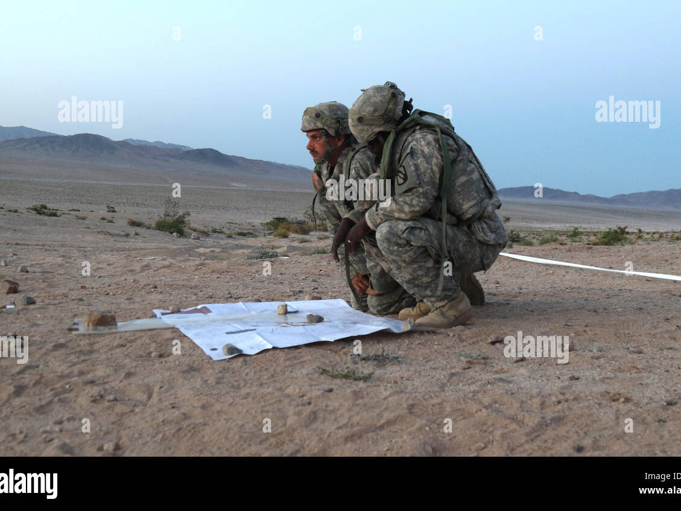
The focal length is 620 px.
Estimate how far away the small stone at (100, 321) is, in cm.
394.9
